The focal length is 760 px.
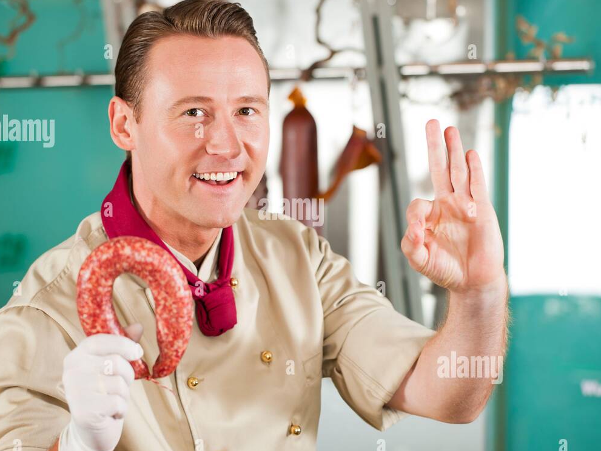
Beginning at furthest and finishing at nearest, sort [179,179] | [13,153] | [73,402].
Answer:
[13,153] > [179,179] > [73,402]

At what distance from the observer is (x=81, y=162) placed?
6.75ft

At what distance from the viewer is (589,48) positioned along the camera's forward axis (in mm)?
2162

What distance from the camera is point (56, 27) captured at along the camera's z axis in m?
2.09

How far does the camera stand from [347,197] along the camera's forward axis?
2175 millimetres

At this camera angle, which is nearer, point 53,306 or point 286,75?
point 53,306

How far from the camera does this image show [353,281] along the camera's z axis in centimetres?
168

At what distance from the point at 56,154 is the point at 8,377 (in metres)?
0.83

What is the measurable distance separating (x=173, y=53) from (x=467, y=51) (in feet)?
3.23

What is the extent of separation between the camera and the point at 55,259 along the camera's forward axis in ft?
4.88

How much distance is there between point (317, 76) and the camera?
84.3 inches

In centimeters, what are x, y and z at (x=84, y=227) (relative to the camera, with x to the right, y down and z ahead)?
(-44, 0, 153)

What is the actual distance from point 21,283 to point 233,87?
0.57m

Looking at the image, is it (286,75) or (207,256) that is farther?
(286,75)

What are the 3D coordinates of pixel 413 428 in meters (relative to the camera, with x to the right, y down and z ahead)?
(0.32, 0.58, 2.15)

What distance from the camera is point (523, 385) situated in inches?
86.3

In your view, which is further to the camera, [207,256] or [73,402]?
[207,256]

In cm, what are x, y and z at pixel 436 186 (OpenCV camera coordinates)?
(26, -8, 147)

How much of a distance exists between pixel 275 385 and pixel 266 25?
105 centimetres

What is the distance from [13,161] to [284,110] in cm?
76

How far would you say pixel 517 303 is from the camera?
7.12ft

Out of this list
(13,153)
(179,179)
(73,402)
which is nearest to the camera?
(73,402)

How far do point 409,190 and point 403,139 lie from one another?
0.48ft
